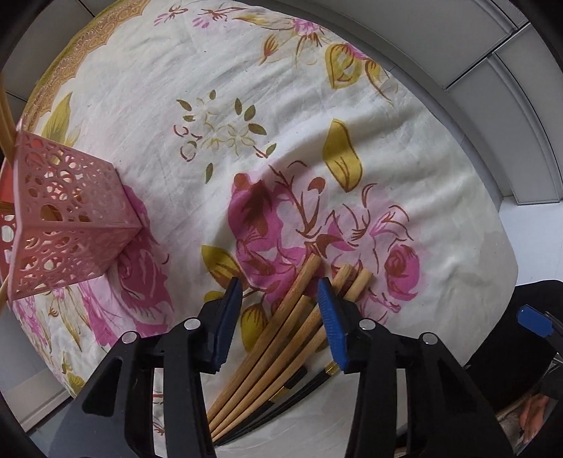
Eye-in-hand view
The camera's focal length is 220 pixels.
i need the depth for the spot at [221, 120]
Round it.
13 centimeters
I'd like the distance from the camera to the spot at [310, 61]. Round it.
13 centimeters
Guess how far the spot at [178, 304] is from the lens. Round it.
14 centimeters
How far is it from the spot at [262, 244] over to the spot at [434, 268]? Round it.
13 centimeters
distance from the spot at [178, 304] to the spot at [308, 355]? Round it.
10 centimeters
